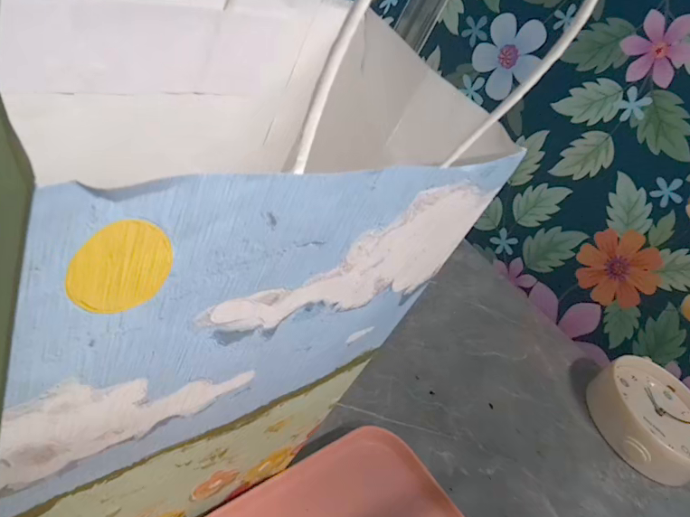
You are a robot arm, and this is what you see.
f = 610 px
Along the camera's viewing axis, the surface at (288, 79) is 31.8 cm out.
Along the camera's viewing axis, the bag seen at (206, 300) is 18.4 cm out.
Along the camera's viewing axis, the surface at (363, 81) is 31.4 cm out.
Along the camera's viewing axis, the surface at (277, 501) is 40.2 cm out.
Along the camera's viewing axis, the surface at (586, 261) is 79.5 cm out.
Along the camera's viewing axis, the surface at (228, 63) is 28.7 cm out.
